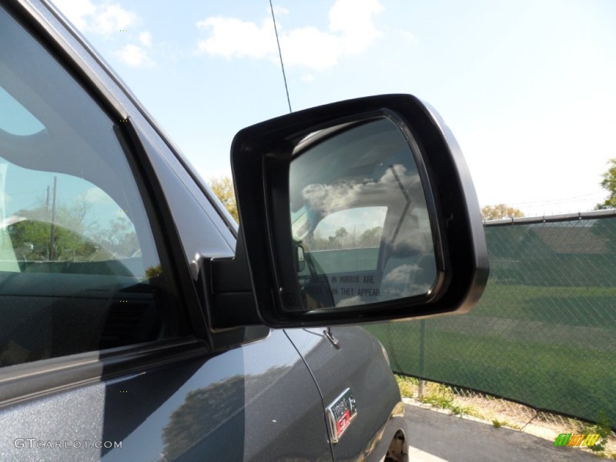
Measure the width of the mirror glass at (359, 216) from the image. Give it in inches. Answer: 7.5 in wide.
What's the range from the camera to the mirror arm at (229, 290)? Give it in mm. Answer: 828 mm.
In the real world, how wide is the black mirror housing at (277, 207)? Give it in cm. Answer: Just about 25.1 cm.
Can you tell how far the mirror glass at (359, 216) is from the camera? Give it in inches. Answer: About 34.2 in.
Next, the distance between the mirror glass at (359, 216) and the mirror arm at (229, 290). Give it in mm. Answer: About 163 mm.
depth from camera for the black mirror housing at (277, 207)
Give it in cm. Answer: The black mirror housing at (277, 207) sits about 84.1 cm away.
